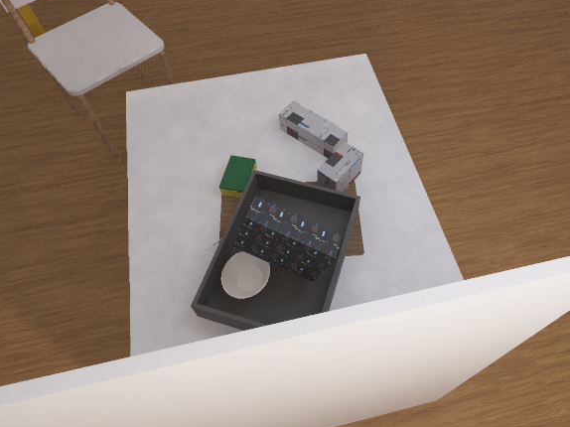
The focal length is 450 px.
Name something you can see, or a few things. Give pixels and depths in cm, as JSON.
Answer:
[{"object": "box", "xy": [287, 239], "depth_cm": 97.5}, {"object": "bowl", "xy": [244, 275], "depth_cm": 113.3}, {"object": "sponge", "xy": [236, 176], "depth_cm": 127.2}]

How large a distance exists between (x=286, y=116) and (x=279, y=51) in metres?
1.38

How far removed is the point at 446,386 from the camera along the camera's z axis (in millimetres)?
1290

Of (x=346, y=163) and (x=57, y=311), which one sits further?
(x=57, y=311)

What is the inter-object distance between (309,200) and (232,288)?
325 mm

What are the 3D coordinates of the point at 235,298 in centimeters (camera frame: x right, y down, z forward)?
(-12.0, 20.9, 113.0)

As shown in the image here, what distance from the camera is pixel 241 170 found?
1.28 meters

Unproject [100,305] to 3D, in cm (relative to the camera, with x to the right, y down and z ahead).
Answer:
(-72.5, 36.1, 184.8)

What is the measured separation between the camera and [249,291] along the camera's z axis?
1107 mm

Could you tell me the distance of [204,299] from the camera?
1.10 metres

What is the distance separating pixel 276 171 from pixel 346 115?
302 mm

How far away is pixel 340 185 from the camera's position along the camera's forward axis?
1215mm

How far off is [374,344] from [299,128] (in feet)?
2.67

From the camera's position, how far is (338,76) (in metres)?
1.51

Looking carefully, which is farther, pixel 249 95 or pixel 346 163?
pixel 249 95

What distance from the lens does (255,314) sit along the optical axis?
110.6 cm

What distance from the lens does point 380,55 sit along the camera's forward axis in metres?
2.50
